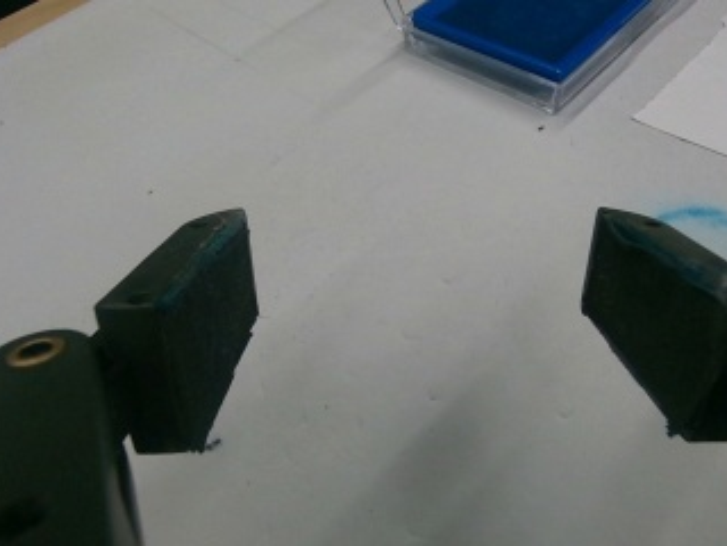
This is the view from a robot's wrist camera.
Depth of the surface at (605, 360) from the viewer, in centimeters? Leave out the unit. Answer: 13.9
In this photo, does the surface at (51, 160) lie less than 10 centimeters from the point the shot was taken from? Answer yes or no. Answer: no
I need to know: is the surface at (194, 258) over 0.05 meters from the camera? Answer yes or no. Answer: yes
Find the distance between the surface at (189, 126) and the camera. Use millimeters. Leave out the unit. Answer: 241
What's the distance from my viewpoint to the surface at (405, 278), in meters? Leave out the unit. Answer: 0.169
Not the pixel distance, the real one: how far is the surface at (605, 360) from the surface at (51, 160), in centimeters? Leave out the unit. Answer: 25.7
